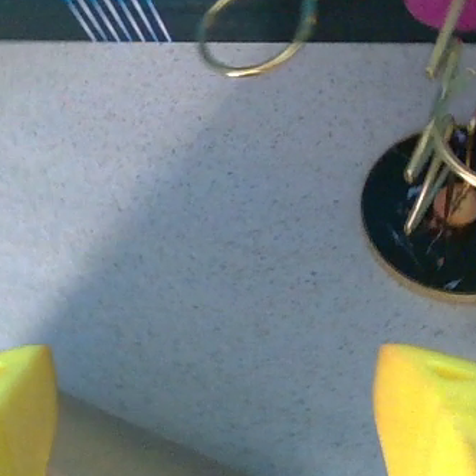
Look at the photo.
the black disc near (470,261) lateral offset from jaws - 20.2 centimetres right
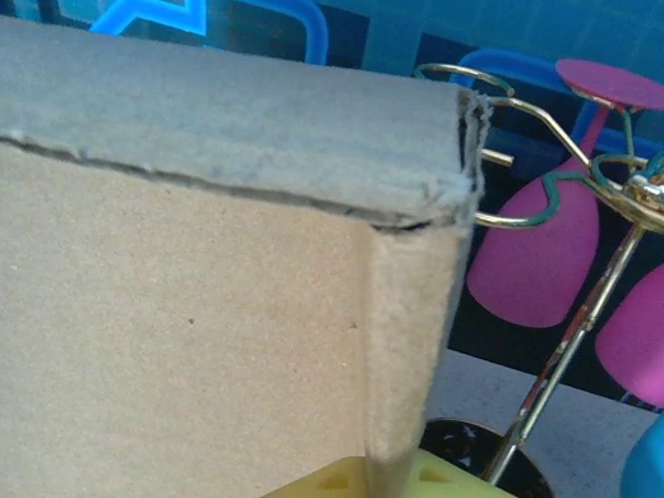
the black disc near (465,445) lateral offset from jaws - 7.5 centimetres right
